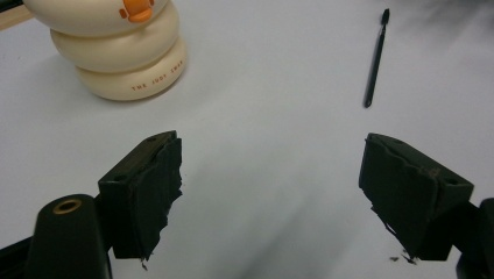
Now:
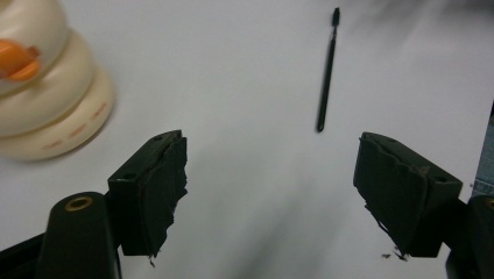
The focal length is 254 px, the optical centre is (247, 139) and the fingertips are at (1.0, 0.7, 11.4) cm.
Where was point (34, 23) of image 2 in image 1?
out of view
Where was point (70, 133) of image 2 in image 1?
[154, 79]
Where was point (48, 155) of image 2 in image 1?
[129, 97]
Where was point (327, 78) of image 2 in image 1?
[375, 65]
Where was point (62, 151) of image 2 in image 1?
[145, 95]
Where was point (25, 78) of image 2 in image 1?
[140, 21]
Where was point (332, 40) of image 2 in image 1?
[381, 35]
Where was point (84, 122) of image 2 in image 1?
[166, 72]
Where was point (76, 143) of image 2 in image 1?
[157, 89]
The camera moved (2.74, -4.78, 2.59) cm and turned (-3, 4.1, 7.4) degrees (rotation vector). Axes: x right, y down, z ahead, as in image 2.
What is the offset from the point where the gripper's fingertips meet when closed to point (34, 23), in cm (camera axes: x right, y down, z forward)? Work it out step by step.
Match in image 1: out of view, so can't triangulate
Depth ~ 14.5 cm
Right of the camera ~ -12.3 cm
Down from the camera ~ -6.7 cm
From the fingertips = (right, down, depth) - fingertips = (-12.3, -6.7, 14.5) - (1.0, 0.7, 11.4) = (-13.3, -7.4, 3.1) cm
Between the fingers? no
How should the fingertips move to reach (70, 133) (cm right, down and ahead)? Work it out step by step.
Match in image 1: (154, 79)
Lens distortion: small
With the camera's turn undone = (154, 79) rotated by (3, -4.1, -7.4) degrees = (123, 77)
Disparity in y = 77 - 133 = -56 px
Pixels from centre = 77 - 139 = -62 px
Depth = (focal length * move down - pixels from centre * move ahead) / disparity = (254 * (-4.78) - (-62) * 2.59) / (-56) = (-1214.12 - (-160.58)) / (-56) = -1053.54 / (-56) = 18.8 cm
Right of the camera = (x - centre x) * depth / focal length = (70 - 247) * 18.8 / 254 = -13.1 cm
Down from the camera = (y - centre y) * depth / focal length = (133 - 139) * 18.8 / 254 = -0.4 cm
From the fingertips = (right, down, depth) - fingertips = (-13.1, -0.4, 18.8) - (1.0, 0.7, 11.4) = (-14.1, -1.1, 7.4) cm
Between the fingers? no
